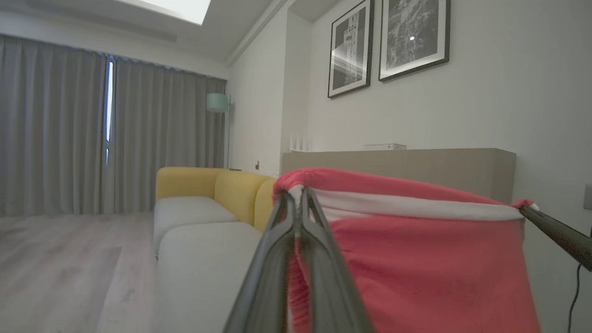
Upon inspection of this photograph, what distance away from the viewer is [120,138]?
2.872m

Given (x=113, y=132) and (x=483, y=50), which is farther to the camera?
(x=113, y=132)

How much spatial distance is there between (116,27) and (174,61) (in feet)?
2.317

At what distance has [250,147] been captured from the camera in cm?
259.3

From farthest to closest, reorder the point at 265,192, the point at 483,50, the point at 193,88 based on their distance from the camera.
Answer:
1. the point at 193,88
2. the point at 265,192
3. the point at 483,50

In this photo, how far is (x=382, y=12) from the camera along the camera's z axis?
4.643 feet

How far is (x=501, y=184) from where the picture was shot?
2.656 ft

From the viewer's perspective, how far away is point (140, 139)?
2996 mm

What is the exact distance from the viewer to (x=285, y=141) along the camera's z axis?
2021 mm

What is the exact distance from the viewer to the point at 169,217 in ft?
5.417

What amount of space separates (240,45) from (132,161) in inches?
82.11

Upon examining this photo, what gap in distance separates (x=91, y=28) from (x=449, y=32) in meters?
3.708

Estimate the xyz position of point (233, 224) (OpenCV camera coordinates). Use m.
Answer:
(-0.420, 0.319, 1.517)

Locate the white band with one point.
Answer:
[416,208]

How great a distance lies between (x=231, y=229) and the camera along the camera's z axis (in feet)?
4.583

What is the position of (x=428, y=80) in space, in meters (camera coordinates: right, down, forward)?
(0.709, -0.518, 1.196)

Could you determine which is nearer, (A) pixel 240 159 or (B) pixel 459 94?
(B) pixel 459 94

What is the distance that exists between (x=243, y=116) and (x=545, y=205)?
272.5cm
